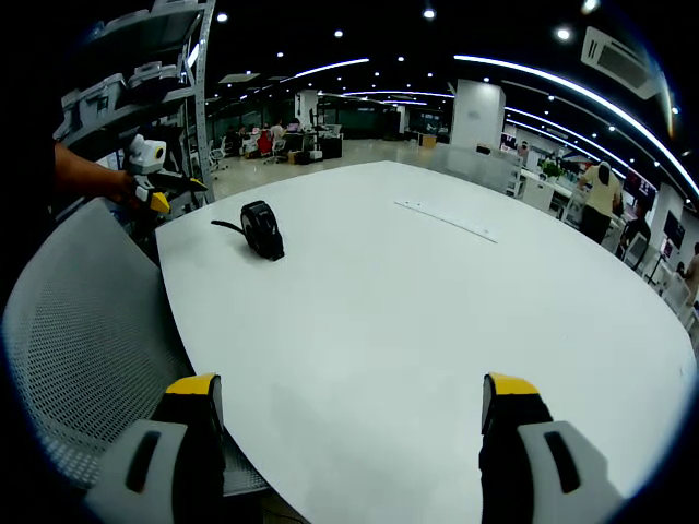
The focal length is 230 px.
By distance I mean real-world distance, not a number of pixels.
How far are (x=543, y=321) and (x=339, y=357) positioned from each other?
321 millimetres

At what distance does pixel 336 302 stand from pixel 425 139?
6.674 meters

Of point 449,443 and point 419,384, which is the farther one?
point 419,384

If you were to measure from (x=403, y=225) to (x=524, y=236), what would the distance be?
1.224 feet

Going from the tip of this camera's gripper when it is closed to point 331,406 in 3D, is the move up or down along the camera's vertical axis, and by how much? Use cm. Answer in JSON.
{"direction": "down", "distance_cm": 6.7}

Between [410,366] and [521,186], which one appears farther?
[521,186]

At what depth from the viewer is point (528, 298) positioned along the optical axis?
315 millimetres

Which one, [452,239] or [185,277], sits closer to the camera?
[185,277]

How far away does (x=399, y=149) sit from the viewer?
548.9cm

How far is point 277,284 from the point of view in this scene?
1.077ft

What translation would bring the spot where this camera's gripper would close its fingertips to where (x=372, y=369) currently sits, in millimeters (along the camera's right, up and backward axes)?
(16, -42, -100)

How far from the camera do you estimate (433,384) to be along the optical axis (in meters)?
0.209

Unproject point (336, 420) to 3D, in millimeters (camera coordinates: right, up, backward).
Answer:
(-15, -137, -178)

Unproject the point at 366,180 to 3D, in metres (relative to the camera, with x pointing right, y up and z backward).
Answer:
(0.047, 0.330, -0.807)

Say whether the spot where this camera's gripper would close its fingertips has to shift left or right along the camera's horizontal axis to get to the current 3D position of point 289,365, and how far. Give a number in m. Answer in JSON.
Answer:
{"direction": "left", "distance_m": 0.072}

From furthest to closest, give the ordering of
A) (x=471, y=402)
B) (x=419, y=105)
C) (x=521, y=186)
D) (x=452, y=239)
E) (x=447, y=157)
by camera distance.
(x=419, y=105)
(x=521, y=186)
(x=447, y=157)
(x=452, y=239)
(x=471, y=402)

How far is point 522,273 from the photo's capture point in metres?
0.372

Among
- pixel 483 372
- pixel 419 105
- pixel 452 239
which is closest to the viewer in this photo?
pixel 483 372

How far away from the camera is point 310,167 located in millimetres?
4231

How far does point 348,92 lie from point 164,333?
23.463 ft

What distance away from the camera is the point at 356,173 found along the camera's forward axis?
2.964 ft

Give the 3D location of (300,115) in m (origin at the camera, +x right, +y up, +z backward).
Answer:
(-1.457, 4.280, -5.216)

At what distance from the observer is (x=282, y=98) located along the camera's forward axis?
5032mm

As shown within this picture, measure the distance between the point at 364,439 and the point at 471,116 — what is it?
6616 millimetres

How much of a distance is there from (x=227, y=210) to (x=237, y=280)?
34.9 cm

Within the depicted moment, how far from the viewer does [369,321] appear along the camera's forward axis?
0.279 m

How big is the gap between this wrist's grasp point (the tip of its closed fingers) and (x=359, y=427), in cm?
9.4
